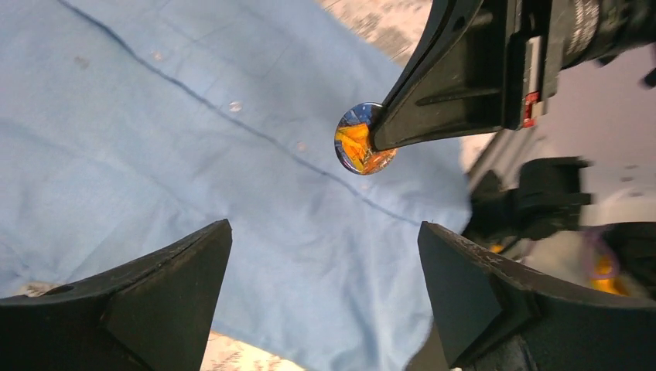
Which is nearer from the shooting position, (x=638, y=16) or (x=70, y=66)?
(x=638, y=16)

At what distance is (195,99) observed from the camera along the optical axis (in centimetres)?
33.9

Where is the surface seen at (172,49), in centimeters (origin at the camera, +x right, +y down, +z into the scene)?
(-16.2, -14.4, 34.1)

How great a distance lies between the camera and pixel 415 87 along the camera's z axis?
190mm

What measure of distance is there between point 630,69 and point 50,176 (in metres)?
0.784

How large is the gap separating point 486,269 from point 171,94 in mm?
332

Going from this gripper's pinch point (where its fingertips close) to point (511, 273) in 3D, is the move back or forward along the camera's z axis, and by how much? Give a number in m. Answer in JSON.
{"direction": "back", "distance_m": 0.064}

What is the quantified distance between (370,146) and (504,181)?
451 mm

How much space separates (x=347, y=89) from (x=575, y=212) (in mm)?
307

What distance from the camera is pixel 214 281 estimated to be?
0.421 ft

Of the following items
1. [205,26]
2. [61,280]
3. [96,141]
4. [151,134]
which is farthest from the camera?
[205,26]

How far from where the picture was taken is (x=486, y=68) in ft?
0.622

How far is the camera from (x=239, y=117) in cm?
35.8

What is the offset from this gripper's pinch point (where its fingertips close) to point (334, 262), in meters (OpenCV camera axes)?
(0.007, 0.059, 0.203)

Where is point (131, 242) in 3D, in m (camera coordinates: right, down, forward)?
(-0.164, 0.044, 0.272)

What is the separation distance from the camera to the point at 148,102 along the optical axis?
1.032 feet

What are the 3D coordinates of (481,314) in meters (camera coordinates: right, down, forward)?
(0.041, 0.034, 0.089)

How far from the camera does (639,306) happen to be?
4.7cm

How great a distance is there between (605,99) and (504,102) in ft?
1.827

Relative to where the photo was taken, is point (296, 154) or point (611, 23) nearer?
point (611, 23)

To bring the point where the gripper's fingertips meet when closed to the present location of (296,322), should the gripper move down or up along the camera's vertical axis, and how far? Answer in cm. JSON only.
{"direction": "down", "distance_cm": 10.7}

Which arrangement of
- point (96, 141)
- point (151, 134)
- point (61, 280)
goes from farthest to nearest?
point (151, 134), point (96, 141), point (61, 280)

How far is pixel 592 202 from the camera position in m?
0.350

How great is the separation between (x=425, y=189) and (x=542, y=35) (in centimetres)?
29.6

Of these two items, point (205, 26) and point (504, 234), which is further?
point (504, 234)

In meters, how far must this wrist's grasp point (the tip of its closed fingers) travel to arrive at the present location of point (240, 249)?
0.184

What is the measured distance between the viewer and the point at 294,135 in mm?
385
